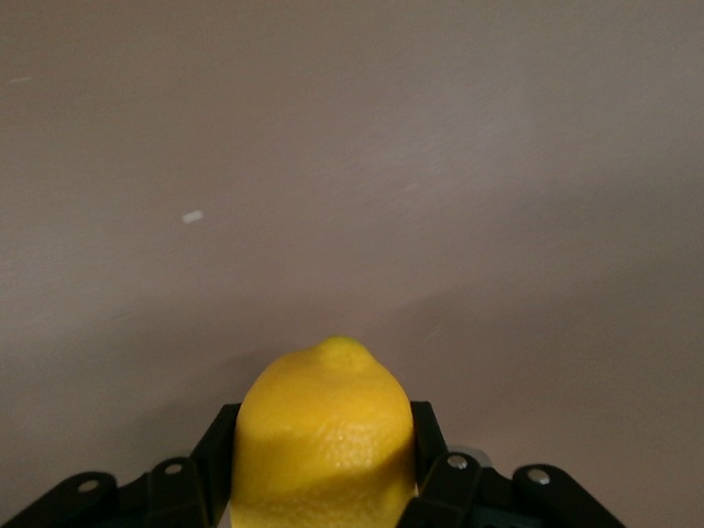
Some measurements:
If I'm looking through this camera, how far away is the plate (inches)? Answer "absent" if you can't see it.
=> absent
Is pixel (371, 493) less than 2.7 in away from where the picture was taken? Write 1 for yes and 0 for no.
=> 0
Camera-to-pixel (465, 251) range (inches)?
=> 9.4
